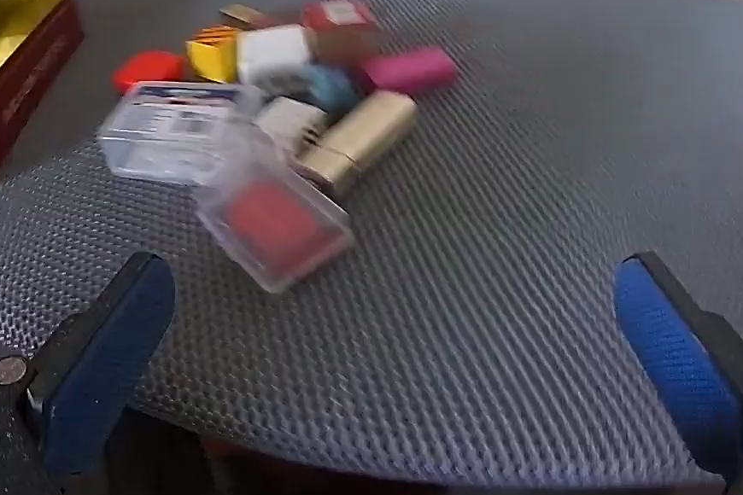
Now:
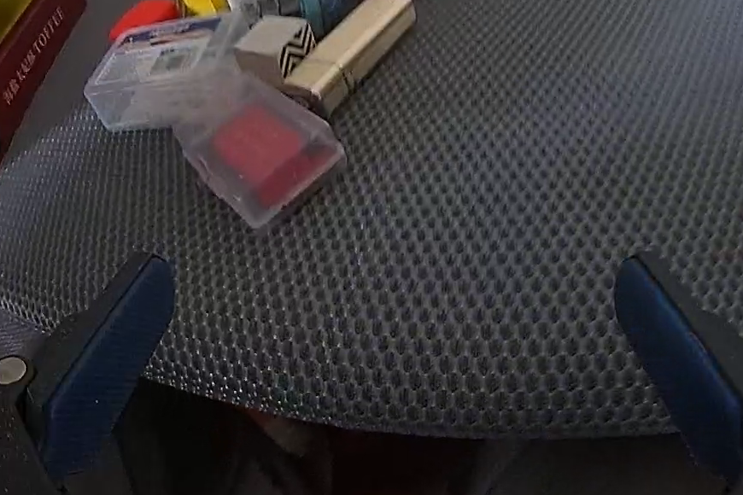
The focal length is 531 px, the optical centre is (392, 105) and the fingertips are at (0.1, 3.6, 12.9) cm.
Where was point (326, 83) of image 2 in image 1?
[336, 171]
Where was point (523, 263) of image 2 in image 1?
[515, 345]
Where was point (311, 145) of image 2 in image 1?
[323, 226]
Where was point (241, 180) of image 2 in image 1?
[255, 248]
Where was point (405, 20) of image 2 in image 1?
[408, 123]
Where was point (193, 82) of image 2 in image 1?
[208, 147]
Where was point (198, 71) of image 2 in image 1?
[215, 138]
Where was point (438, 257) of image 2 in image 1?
[439, 335]
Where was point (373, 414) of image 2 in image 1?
[372, 460]
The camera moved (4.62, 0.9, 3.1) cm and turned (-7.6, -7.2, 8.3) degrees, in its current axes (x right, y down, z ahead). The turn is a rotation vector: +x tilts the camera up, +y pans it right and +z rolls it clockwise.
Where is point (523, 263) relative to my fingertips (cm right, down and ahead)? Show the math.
Same point in image 1: (515, 345)
Lens distortion: too large to triangulate
Estimated depth ≈ 20.3 cm
Right of the camera ≈ 5.3 cm
Down from the camera ≈ 6.4 cm
Offset = (right, down, depth) − fingertips = (5.3, 6.4, 20.3) − (0.1, 3.6, 12.9) = (5.2, 2.8, 7.4) cm
Would the fingertips close on that exact spot? no
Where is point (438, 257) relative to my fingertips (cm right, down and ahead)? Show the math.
Same point in image 1: (439, 335)
Lens distortion: large, but it mostly cancels out here
Corrected for the turn = (439, 335) rotated by (7.6, 7.2, -8.3) degrees = (531, 246)
Shift in x = 531 − 438 = 93 px
Pixels from centre = 531 − 392 = 139 px
Depth = (focal length × move right − pixels from centre × move ahead) ÷ shift = (531 × 4.62 − 139 × 3.1) ÷ 93 = (2453.22 − 430.9) ÷ 93 = 2022.32 ÷ 93 = 21.7 cm
Right of the camera ≈ 1.9 cm
Down from the camera ≈ 6.4 cm
Offset = (right, down, depth) − fingertips = (1.9, 6.4, 21.7) − (0.1, 3.6, 12.9) = (1.8, 2.8, 8.8) cm
Would the fingertips close on that exact spot? no
